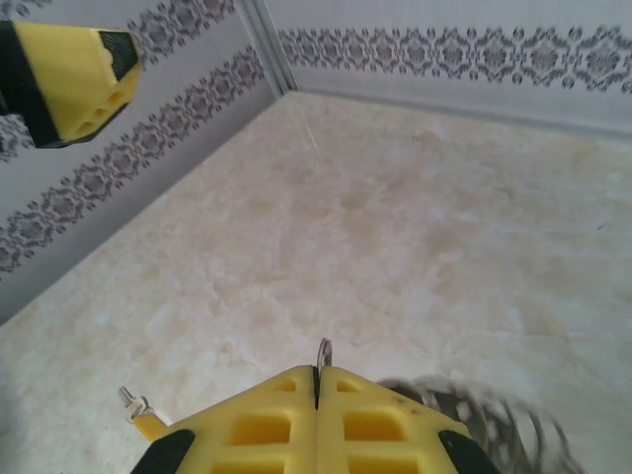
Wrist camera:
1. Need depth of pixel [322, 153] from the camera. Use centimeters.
60.6
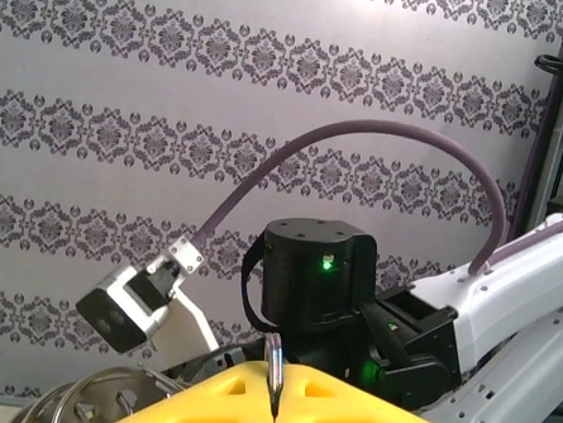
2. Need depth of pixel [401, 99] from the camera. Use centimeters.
68.0
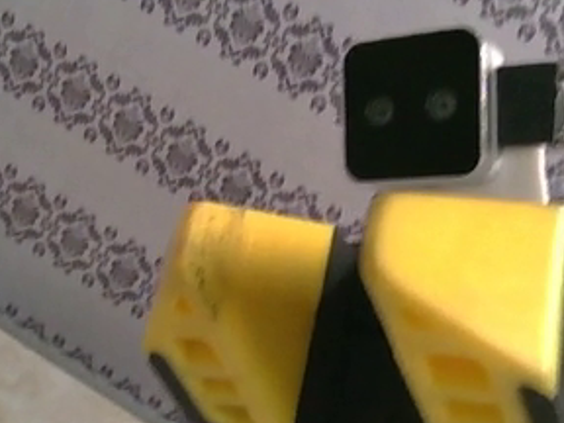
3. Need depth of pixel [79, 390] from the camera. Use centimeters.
67.7
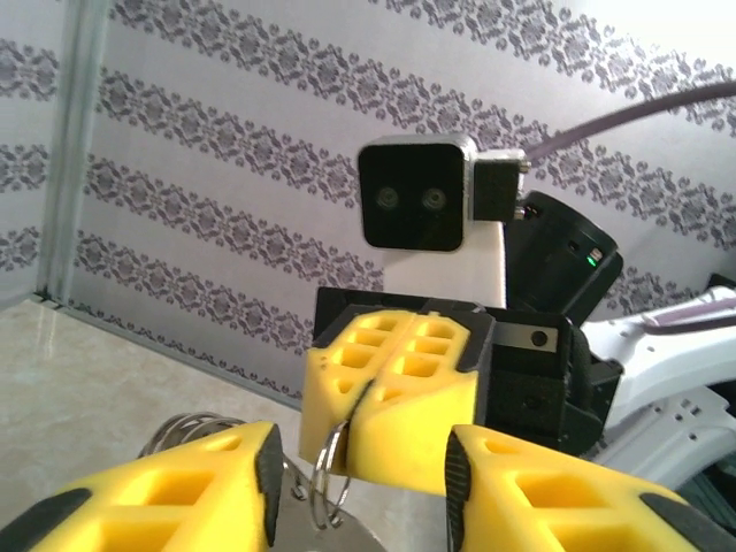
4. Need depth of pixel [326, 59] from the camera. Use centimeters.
62.3
